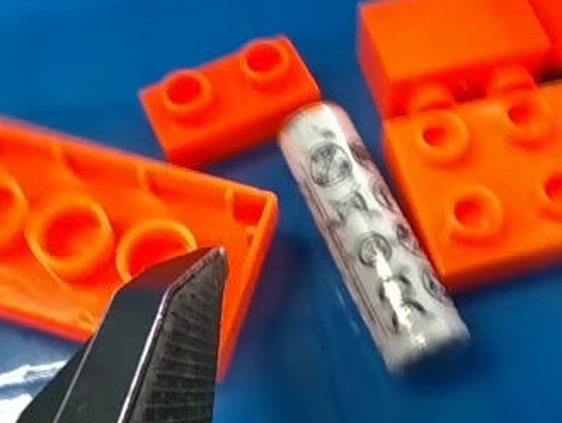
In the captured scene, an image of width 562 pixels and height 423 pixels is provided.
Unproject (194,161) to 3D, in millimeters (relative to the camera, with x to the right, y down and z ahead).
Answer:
(-17, -10, 135)

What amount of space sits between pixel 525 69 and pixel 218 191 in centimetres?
6.5

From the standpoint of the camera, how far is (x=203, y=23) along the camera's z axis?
15.4 cm

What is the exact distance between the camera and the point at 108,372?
6.6cm

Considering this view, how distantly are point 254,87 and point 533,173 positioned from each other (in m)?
0.056

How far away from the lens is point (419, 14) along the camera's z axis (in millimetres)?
135

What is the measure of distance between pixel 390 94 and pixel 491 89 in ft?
0.067

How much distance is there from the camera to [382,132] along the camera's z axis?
13.8 cm

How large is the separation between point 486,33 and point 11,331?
10.5 centimetres

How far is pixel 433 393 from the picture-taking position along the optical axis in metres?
0.112

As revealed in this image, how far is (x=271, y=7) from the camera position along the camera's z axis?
0.156 metres

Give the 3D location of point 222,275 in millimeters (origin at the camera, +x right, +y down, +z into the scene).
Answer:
(-9, 9, 100)

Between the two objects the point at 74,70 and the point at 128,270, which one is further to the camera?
the point at 74,70

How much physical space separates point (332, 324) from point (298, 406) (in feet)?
0.052

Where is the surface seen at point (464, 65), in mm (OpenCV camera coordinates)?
(35, -28, 128)

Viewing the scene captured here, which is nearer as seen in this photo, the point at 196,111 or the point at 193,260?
the point at 193,260

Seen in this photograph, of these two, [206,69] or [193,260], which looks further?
[206,69]

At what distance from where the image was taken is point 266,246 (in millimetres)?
121

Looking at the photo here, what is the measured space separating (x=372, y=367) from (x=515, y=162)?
0.044m

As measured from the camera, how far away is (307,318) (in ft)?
0.395

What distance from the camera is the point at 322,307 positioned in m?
0.121
